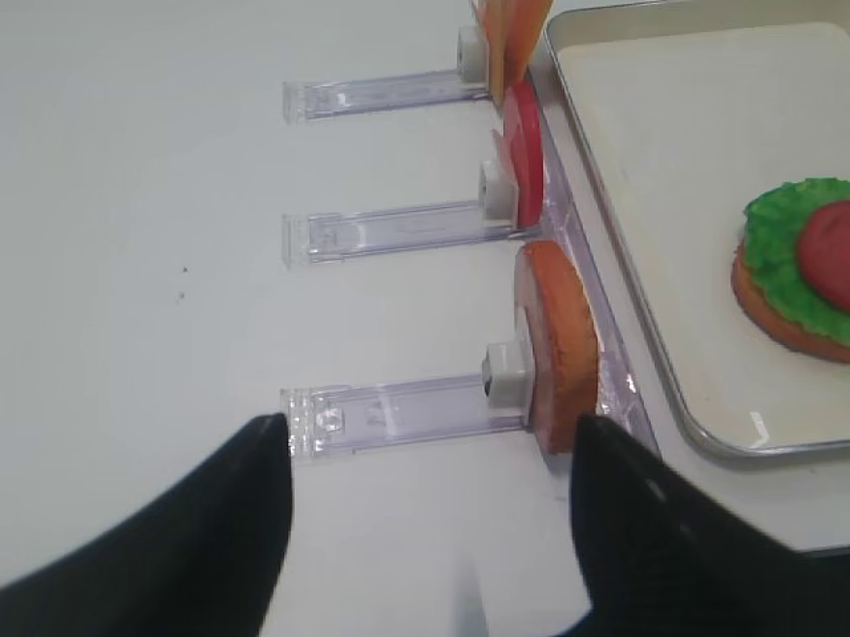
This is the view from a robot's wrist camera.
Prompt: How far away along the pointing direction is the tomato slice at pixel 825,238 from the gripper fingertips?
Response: 0.238 m.

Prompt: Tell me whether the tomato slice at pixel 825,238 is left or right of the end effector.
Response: Right.

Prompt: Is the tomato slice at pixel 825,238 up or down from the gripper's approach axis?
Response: Down.

